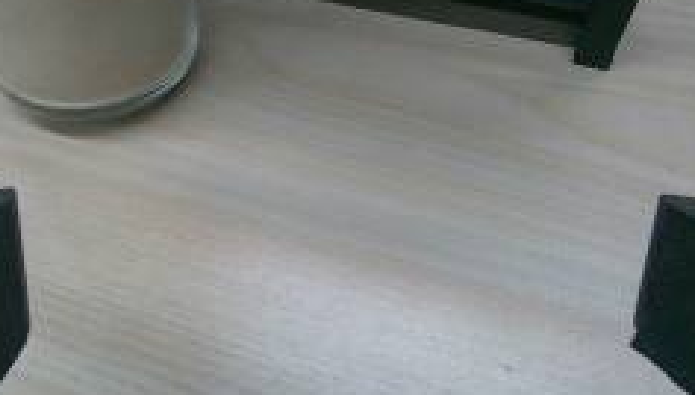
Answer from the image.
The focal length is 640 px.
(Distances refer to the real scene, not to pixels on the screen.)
point-to-point distance the spot at (x=419, y=222)–the spot at (x=54, y=122):
15 centimeters.
the spot at (x=513, y=302) to the spot at (x=490, y=19) dist:
15 centimeters.
line length the spot at (x=101, y=225) to the spot at (x=234, y=346):
7 centimeters.
